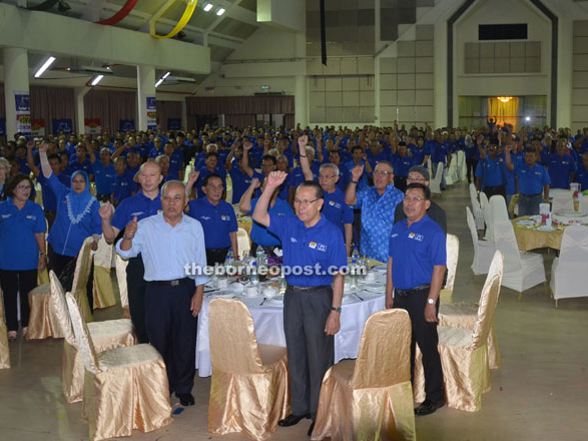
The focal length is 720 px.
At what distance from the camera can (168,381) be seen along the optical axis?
5.08 meters

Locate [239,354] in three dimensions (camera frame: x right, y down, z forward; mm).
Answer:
(-342, 845, 4556)

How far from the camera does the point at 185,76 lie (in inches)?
1315

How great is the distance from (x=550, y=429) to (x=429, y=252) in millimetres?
1389

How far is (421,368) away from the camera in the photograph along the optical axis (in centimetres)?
521

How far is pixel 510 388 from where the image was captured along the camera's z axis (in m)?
5.35

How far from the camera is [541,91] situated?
2968 centimetres

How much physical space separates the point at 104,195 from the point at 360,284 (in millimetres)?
7212

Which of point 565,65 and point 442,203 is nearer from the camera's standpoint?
point 442,203

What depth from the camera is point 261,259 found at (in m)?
5.86

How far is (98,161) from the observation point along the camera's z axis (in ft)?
39.2

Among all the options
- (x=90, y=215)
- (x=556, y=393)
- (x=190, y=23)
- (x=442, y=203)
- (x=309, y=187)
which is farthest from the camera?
(x=190, y=23)

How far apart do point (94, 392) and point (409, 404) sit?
200 cm

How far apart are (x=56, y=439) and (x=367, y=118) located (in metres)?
29.0

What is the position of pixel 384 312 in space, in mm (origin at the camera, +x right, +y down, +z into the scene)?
(524, 532, 4172)

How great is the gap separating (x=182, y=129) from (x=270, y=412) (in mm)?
31536

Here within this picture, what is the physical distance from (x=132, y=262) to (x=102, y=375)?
90 cm

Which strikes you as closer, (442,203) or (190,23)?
(442,203)

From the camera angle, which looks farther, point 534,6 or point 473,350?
point 534,6

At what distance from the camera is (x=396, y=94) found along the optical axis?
101ft

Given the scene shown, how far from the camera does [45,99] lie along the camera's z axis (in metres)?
25.2

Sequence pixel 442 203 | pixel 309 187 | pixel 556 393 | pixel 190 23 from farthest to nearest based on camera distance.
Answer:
pixel 190 23 → pixel 442 203 → pixel 556 393 → pixel 309 187

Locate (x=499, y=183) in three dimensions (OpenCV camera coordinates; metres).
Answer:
(3.31, -0.59, 11.56)
